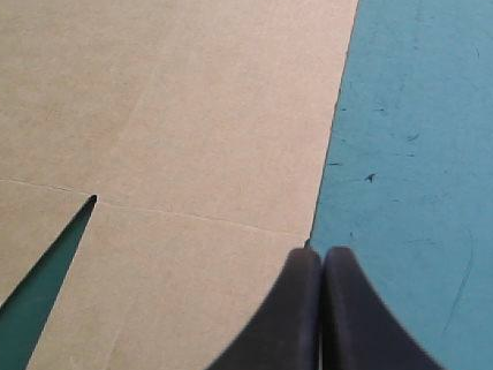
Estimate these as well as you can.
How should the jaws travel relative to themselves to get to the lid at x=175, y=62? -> 3 inches to the left, 0 inches up and 8 inches forward to reach the lid at x=175, y=62.
